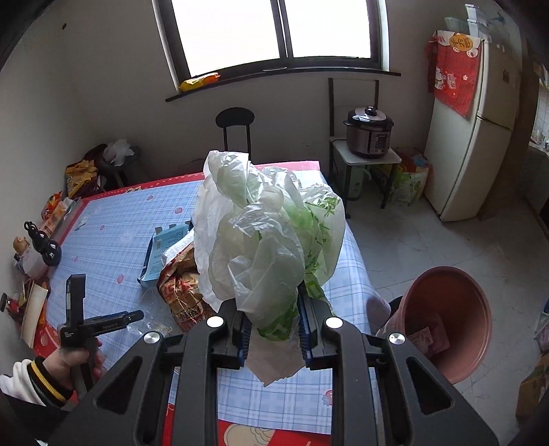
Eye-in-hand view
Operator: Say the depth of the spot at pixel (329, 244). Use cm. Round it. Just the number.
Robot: 11
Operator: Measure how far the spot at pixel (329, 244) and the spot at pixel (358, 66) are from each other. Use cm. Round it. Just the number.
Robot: 158
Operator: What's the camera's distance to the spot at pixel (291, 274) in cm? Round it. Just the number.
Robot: 9
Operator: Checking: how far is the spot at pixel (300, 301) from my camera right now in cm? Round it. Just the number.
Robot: 9
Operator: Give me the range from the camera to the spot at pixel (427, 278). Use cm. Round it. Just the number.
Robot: 35
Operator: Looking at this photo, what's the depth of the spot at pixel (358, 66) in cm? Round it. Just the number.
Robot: 106
